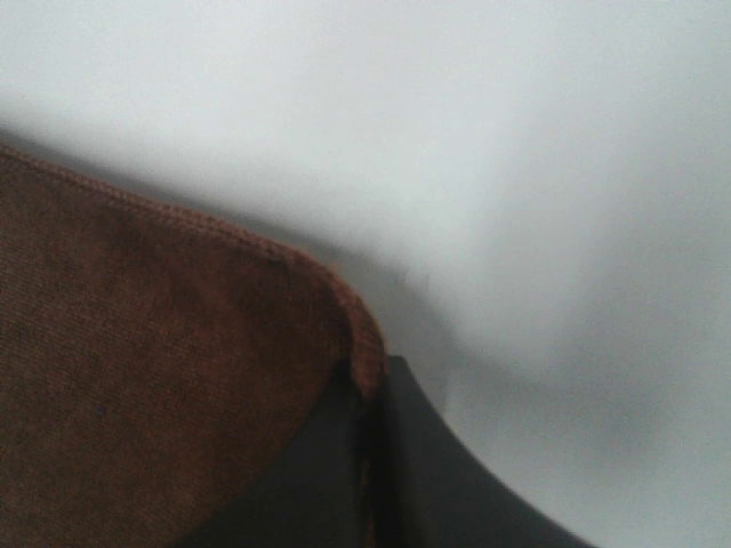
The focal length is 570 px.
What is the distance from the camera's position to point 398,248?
141mm

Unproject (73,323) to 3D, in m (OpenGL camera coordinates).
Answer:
(-0.071, -0.017, -0.141)

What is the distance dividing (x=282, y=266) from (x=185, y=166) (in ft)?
0.126

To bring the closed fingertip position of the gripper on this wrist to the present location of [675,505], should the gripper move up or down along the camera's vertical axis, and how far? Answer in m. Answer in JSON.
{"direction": "down", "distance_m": 0.025}

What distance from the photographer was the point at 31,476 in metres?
0.137

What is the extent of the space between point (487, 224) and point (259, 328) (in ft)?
0.198

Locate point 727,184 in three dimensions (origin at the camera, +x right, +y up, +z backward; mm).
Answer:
(80, 16, -128)

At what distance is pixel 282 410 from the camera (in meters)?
0.135

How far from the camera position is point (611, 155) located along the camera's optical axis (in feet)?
0.431

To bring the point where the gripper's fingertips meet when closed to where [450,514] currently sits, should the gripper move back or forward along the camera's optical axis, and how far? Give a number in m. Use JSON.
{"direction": "back", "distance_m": 0.056}

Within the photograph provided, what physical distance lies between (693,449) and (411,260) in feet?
0.249

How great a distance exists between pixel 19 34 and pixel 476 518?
16.2cm

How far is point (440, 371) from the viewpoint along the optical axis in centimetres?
14.0

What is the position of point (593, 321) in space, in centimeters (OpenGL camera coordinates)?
(5.3, -1.6, -13.4)

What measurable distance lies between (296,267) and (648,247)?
81 mm

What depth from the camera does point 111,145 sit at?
150mm

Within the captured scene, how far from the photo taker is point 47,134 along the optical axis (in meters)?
0.153

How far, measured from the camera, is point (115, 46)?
0.487ft

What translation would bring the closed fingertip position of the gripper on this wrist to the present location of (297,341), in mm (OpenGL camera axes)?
(-17, 10, -17)

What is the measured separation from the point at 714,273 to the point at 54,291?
0.509ft

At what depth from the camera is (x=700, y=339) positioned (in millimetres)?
130

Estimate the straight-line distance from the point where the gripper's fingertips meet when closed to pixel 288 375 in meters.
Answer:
0.025
